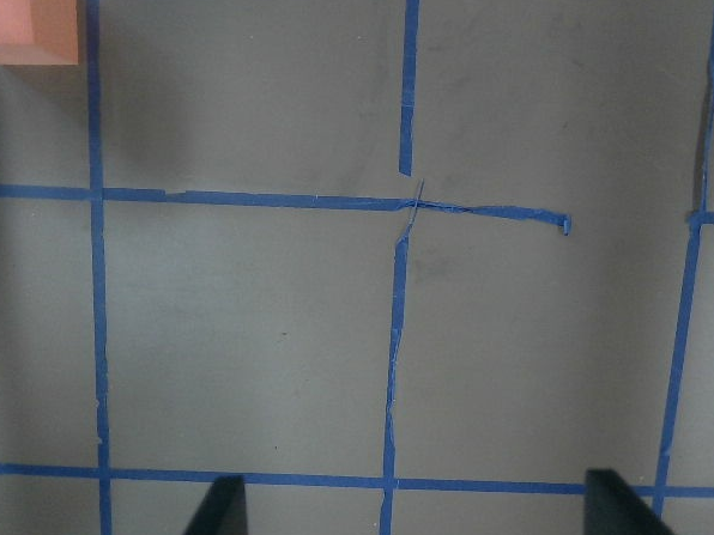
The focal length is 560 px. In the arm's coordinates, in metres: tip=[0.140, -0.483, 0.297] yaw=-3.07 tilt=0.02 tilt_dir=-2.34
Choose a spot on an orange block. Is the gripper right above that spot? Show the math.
Orange block: pixel (28, 29)
Where the gripper would land: (382, 324)
Offset right in the picture ≈ -0.229 m
Offset up in the picture ≈ 0.214 m
Picture right, in the arm's axes = (cos(yaw), sin(yaw)) = (cos(-3.07), sin(-3.07)) = (-0.997, -0.072)
Picture up, in the arm's axes = (-sin(yaw), cos(yaw)) = (0.072, -0.997)
Move = offset right · picture right + offset up · picture up = -0.229 · (-0.997, -0.072) + 0.214 · (0.072, -0.997) = (0.244, -0.197) m
Goal = tip + move = (0.140, -0.483) + (0.244, -0.197) = (0.384, -0.680) m
Length of the move = √(0.244² + (-0.197)²) = 0.314 m
Lined up (within 0.02 m)? 0.314 ≥ 0.02, so no
